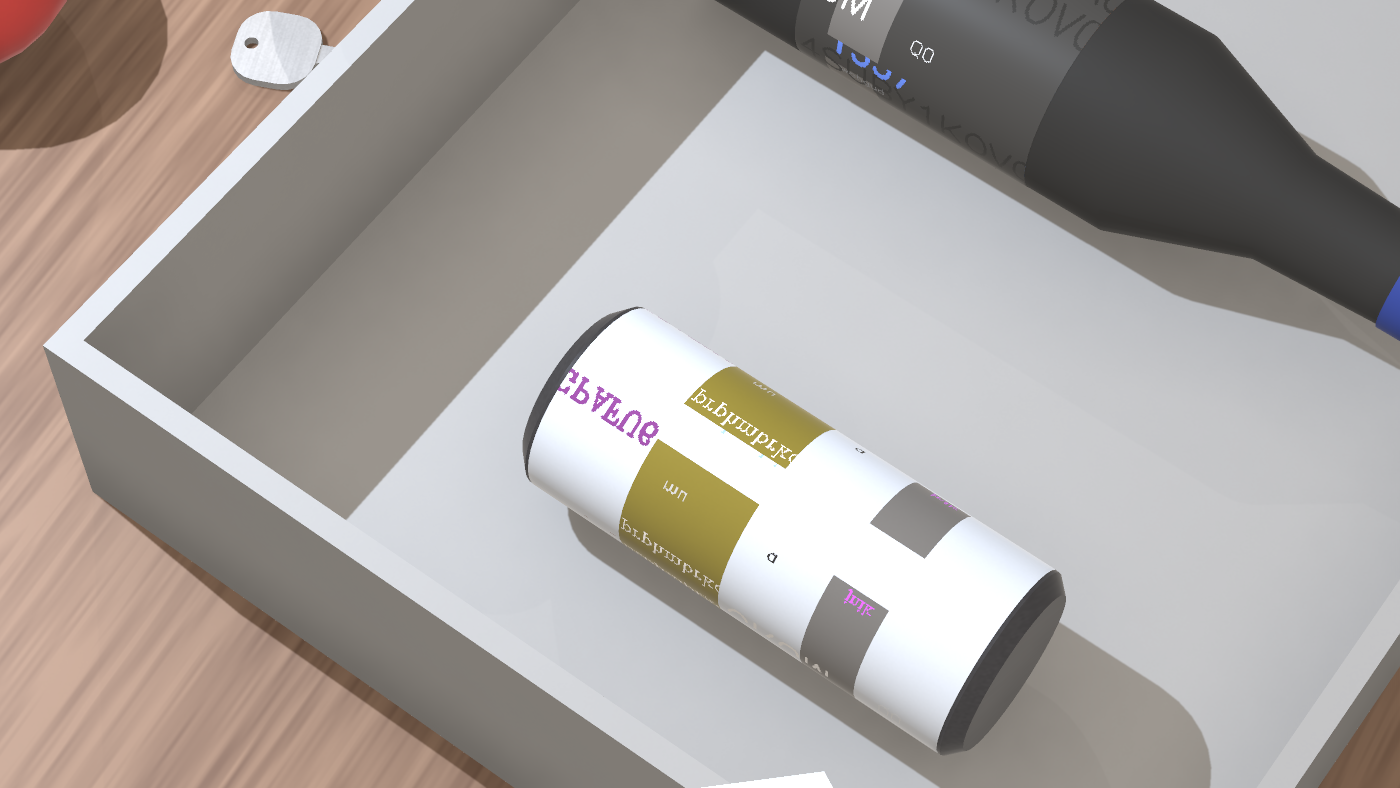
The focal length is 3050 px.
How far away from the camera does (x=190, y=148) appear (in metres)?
0.849

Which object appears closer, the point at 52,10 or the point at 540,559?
the point at 540,559

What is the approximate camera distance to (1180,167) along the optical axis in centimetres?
79.0

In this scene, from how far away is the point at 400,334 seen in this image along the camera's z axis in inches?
32.17

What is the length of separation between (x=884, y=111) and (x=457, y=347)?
0.460 ft

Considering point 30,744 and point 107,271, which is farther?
point 107,271

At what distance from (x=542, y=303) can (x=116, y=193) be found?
0.407ft

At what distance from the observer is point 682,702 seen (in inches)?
30.13

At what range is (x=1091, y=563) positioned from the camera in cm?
78.6

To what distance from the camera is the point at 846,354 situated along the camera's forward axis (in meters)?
0.816

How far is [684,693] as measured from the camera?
2.515 feet

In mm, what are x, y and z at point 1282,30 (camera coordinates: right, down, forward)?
(166, -104, 871)

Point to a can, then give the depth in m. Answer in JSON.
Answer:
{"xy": [792, 528], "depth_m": 0.733}

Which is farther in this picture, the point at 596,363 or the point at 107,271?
the point at 107,271

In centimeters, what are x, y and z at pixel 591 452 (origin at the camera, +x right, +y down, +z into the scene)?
(-2.7, 1.4, 75.0)

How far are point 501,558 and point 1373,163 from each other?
0.269 meters

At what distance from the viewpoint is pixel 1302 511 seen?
0.795 meters

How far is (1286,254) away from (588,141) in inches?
7.67
